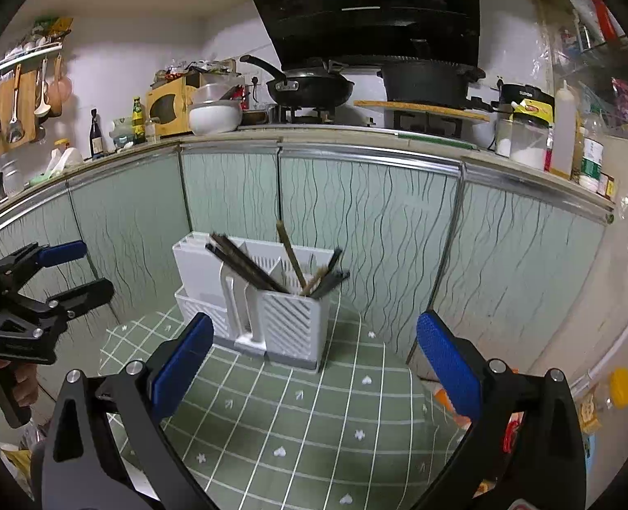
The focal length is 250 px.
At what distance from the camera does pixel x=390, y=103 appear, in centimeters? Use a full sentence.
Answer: The estimated depth of pixel x=390, y=103 from the camera is 58.4 centimetres.
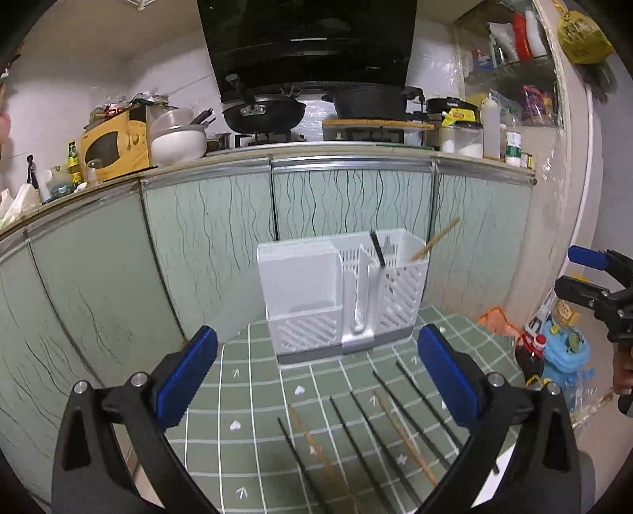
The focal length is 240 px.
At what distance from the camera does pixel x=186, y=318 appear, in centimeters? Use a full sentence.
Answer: The estimated depth of pixel x=186, y=318 from the camera is 84.2 centimetres.
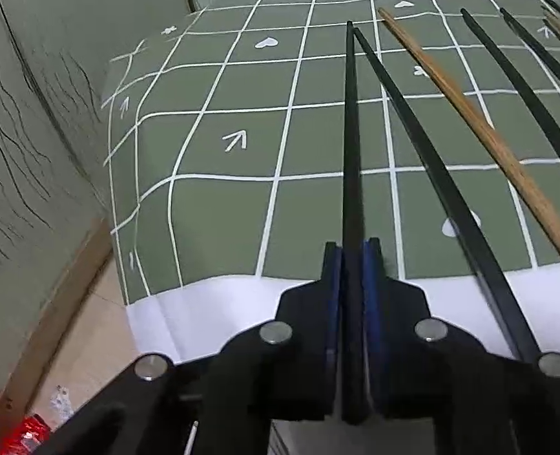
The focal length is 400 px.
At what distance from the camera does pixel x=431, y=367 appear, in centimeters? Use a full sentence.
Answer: The estimated depth of pixel x=431, y=367 from the camera is 7.2 centimetres.
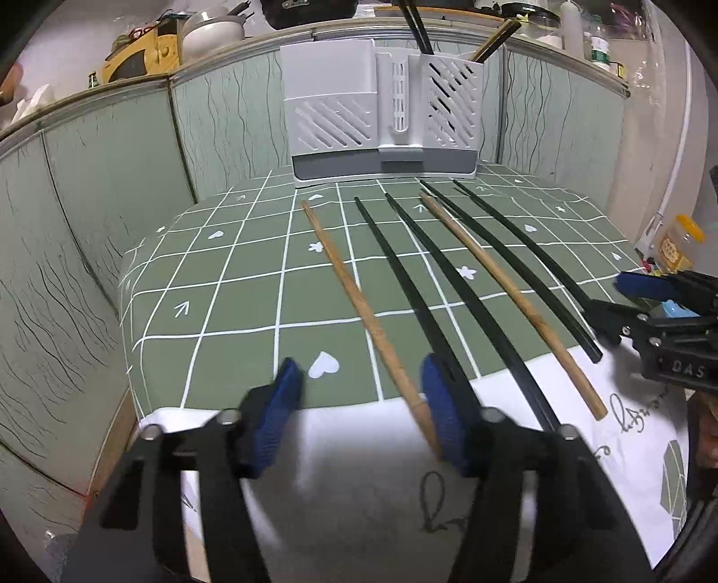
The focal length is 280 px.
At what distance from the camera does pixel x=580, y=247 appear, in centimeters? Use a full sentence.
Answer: The estimated depth of pixel x=580, y=247 from the camera is 19.8 centimetres.
